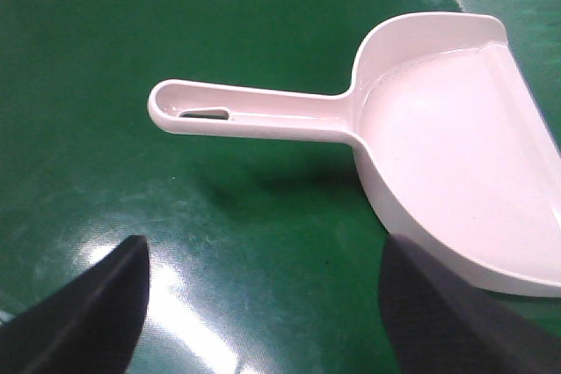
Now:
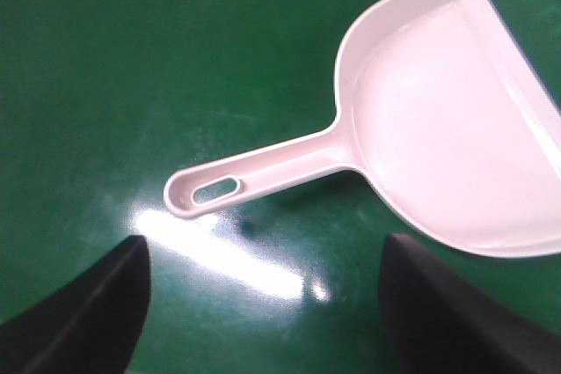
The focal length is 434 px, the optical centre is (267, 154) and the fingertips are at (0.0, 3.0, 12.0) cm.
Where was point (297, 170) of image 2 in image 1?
[295, 122]
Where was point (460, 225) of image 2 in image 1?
[456, 240]
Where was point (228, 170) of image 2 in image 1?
[222, 102]
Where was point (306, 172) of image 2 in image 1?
[304, 125]
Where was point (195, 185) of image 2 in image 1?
[185, 106]
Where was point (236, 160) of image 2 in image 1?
[233, 91]
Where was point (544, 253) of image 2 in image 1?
[539, 293]
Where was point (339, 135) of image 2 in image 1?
[347, 108]
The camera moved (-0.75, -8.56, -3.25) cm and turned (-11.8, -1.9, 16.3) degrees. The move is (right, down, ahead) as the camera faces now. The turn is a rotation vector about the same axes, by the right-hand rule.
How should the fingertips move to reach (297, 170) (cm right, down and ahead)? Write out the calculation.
Match in image 1: (295, 122)
Lens distortion: small
Without the rotation = (295, 122) rotated by (11.8, 1.9, -16.3) degrees = (287, 21)
Disparity in y = 21 - 170 = -149 px
Pixels from centre = 21 - 154 = -133 px
Depth = (focal length * move down - pixels from centre * move ahead) / disparity = (434 * (-8.56) - (-133) * (-3.25)) / (-149) = (-3715.04 - 432.25) / (-149) = -4147.29 / (-149) = 27.8 cm
Right of the camera = (x - centre x) * depth / focal length = (297 - 267) * 27.8 / 434 = 1.9 cm
Down from the camera = (y - centre y) * depth / focal length = (170 - 154) * 27.8 / 434 = 1.0 cm
Offset = (right, down, depth) - fingertips = (1.9, 1.0, 27.8) - (0.0, 3.0, 12.0) = (1.9, -2.0, 15.8) cm
Would the fingertips close on that exact spot? no
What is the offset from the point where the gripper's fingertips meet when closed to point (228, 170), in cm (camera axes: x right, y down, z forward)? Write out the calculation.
Match in image 1: (222, 102)
Lens distortion: small
Without the rotation = (222, 102) rotated by (11.8, 1.9, -16.3) degrees = (208, 23)
Disparity in y = 23 - 170 = -147 px
Pixels from centre = 23 - 154 = -131 px
Depth = (focal length * move down - pixels from centre * move ahead) / disparity = (434 * (-8.56) - (-131) * (-3.25)) / (-147) = (-3715.04 - 425.75) / (-147) = -4140.79 / (-147) = 28.2 cm
Right of the camera = (x - centre x) * depth / focal length = (228 - 267) * 28.2 / 434 = -2.5 cm
Down from the camera = (y - centre y) * depth / focal length = (170 - 154) * 28.2 / 434 = 1.0 cm
Offset = (right, down, depth) - fingertips = (-2.5, 1.0, 28.2) - (0.0, 3.0, 12.0) = (-2.5, -2.0, 16.2) cm
Would the fingertips close on that exact spot? no
